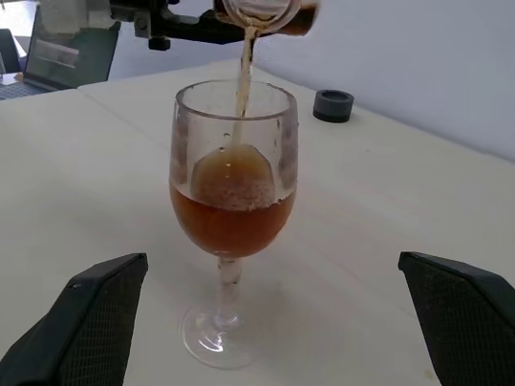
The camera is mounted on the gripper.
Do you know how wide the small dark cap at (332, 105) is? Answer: around 0.063 m
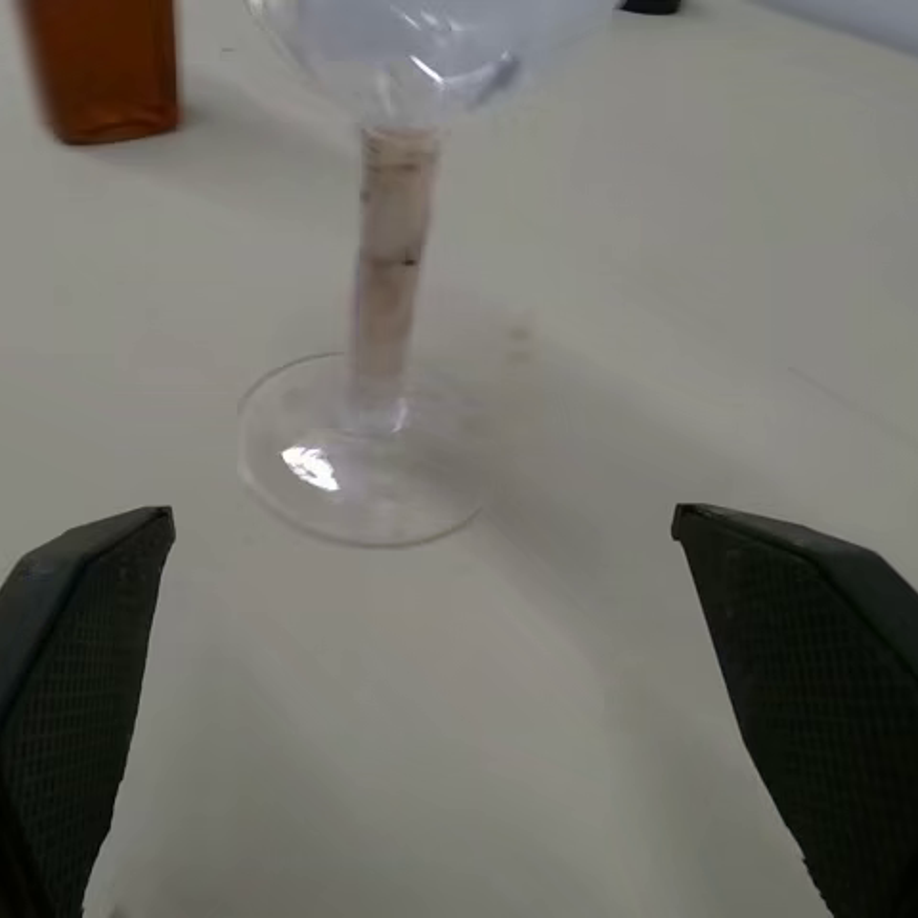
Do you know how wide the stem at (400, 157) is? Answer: around 0.012 m
